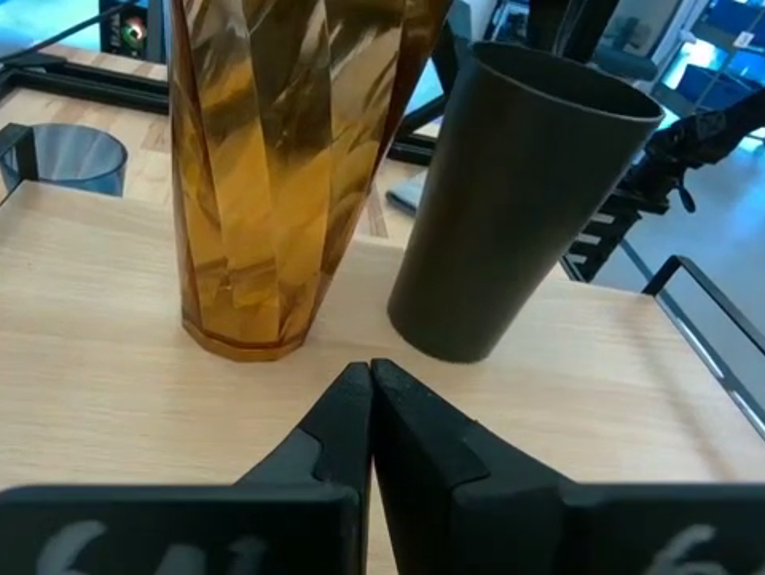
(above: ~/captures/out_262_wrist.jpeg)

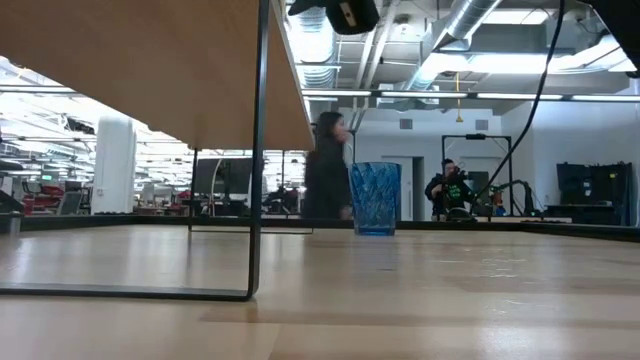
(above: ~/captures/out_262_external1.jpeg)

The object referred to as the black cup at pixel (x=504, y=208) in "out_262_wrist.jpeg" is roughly 14.5 cm long.
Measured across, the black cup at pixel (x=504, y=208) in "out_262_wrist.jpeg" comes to 6.7 cm.
